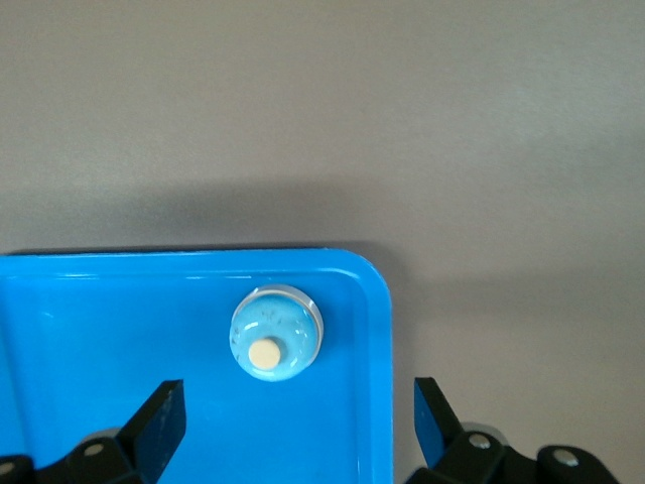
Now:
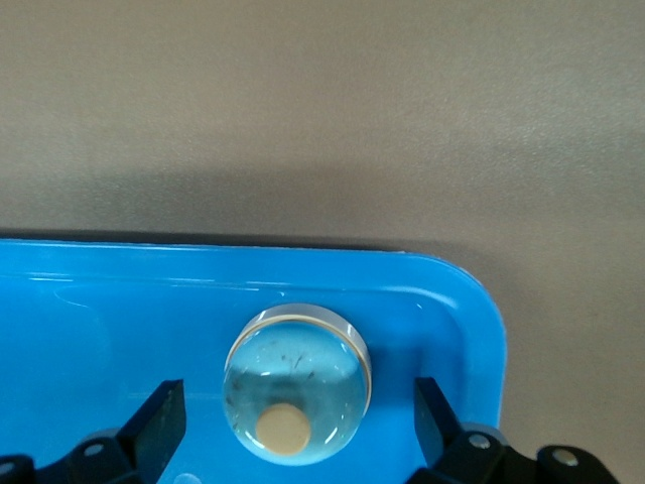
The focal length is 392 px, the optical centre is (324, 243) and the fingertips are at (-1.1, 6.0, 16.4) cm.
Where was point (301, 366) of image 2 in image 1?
[273, 317]
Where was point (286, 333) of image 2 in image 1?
[265, 300]
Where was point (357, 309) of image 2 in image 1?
[310, 285]
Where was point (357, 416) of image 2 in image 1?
[311, 348]
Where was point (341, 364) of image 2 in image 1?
[297, 316]
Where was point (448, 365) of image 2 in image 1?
[364, 316]
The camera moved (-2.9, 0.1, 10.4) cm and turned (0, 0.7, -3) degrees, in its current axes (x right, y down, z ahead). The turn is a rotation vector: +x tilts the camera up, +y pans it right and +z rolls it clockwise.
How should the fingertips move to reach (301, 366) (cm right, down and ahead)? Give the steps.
Match in image 1: (273, 317)
Lens distortion: small
With the camera's turn undone = (273, 317) rotated by (0, -0.7, 3) degrees = (264, 314)
Disparity in y = 314 - 366 = -52 px
Pixels from centre = 314 - 243 = 71 px
Depth = (focal length * move down - pixels from centre * move ahead) / disparity = (392 * 0.1 - 71 * 10.4) / (-52) = (39.2 - 738.4) / (-52) = -699.2 / (-52) = 13.4 cm
Right of the camera = (x - centre x) * depth / focal length = (301 - 324) * 13.4 / 392 = -0.8 cm
Down from the camera = (y - centre y) * depth / focal length = (366 - 243) * 13.4 / 392 = 4.2 cm
Offset = (right, down, depth) - fingertips = (-0.8, 4.2, 13.4) - (-1.1, 6.0, 16.4) = (0.3, -1.8, -3.0) cm
Is that point where the fingertips would close? no
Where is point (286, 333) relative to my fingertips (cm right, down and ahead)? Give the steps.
Match in image 1: (265, 300)
Lens distortion: small
With the camera's turn undone = (265, 300) rotated by (0, -0.7, 3) degrees = (257, 297)
Disparity in y = 297 - 333 = -36 px
Pixels from centre = 297 - 243 = 54 px
Depth = (focal length * move down - pixels from centre * move ahead) / disparity = (392 * 0.1 - 54 * 10.4) / (-36) = (39.2 - 561.6) / (-36) = -522.4 / (-36) = 14.5 cm
Right of the camera = (x - centre x) * depth / focal length = (286 - 324) * 14.5 / 392 = -1.4 cm
Down from the camera = (y - centre y) * depth / focal length = (333 - 243) * 14.5 / 392 = 3.3 cm
Offset = (right, down, depth) - fingertips = (-1.4, 3.3, 14.5) - (-1.1, 6.0, 16.4) = (-0.3, -2.7, -1.9) cm
Is that point where the fingertips would close? no
